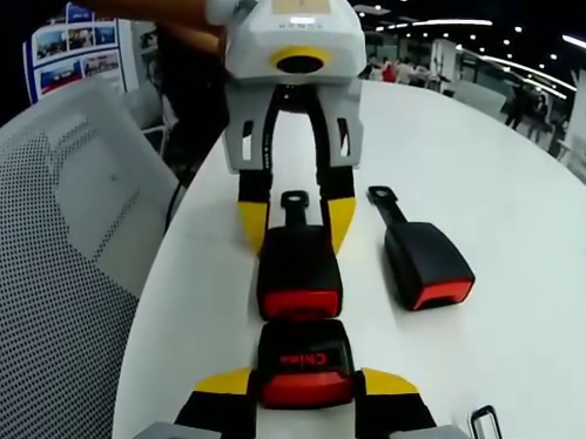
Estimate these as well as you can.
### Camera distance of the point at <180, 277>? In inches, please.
7.4 inches

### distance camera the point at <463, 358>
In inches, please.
4.7 inches

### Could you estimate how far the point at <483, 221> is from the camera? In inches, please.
9.3 inches

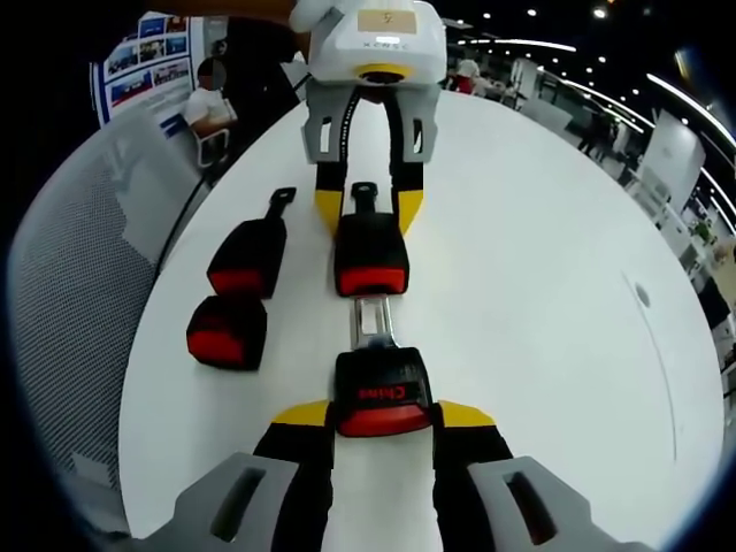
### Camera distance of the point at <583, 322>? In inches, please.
6.7 inches

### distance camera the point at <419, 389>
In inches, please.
4.5 inches

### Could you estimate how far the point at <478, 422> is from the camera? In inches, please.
3.1 inches

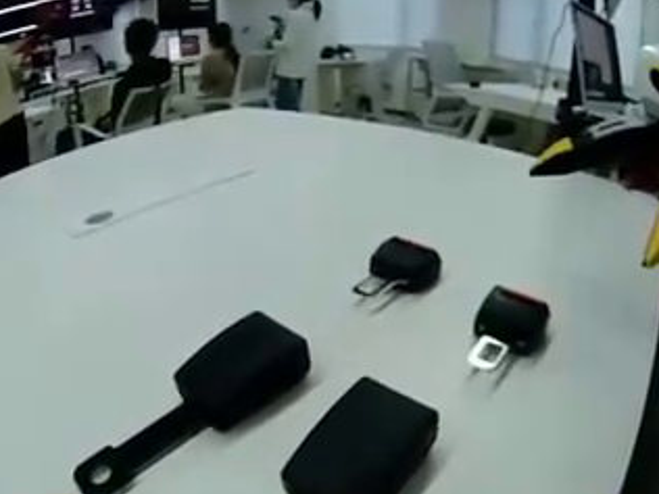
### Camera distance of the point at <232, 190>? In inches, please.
21.6 inches

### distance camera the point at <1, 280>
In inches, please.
14.3 inches

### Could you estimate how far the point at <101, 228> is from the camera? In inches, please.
18.1 inches

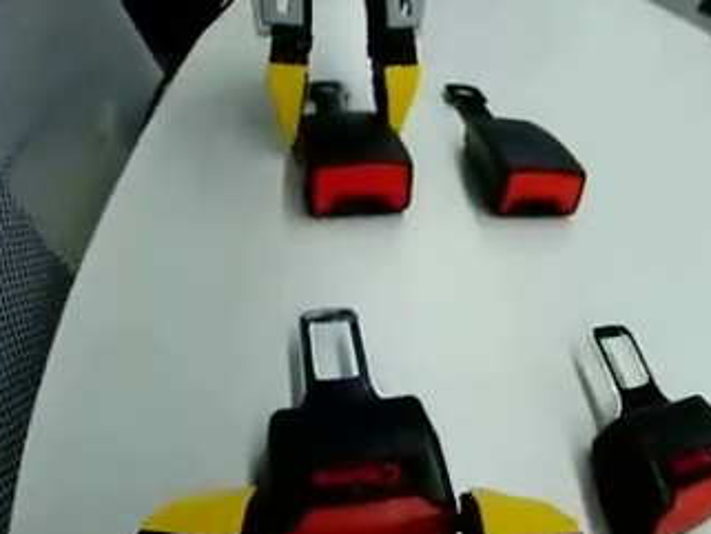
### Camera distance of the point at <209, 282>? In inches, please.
7.7 inches

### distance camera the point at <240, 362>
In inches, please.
6.6 inches

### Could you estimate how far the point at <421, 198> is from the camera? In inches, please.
9.6 inches

